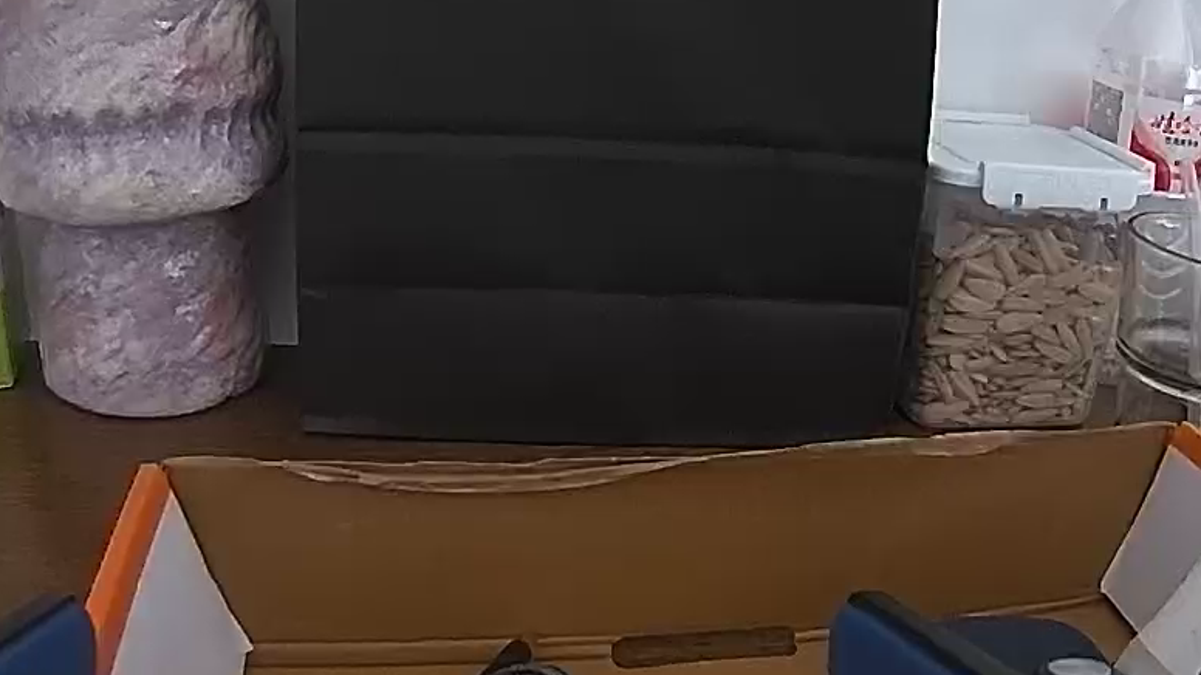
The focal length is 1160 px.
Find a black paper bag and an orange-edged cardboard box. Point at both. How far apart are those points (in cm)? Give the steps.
Black paper bag: pixel (615, 47), depth ≈ 43.6 cm
Orange-edged cardboard box: pixel (280, 612), depth ≈ 33.3 cm
Offset across the image ≈ 22.3 cm
Depth offset = 43.6 - 33.3 = 10.3 cm
Distance = √(offset across the image² + depth offset²) = √(22.3² + 10.3²) = 24.6 cm
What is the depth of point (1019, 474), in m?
0.333
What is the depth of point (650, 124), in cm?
44.5
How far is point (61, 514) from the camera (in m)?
0.426
